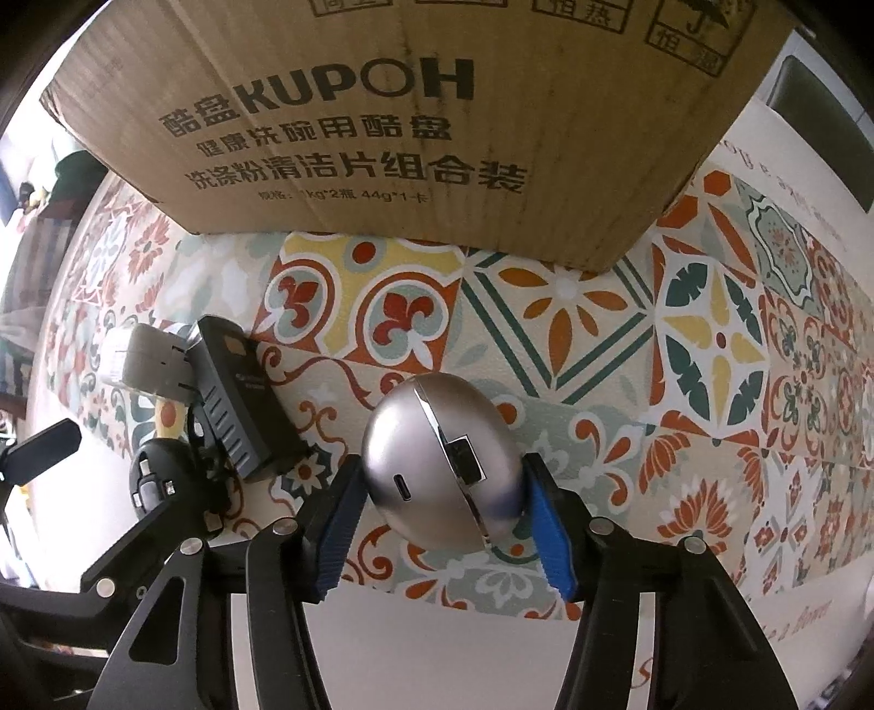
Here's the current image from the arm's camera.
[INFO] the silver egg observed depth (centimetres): 9.7
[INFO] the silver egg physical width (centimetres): 5.0
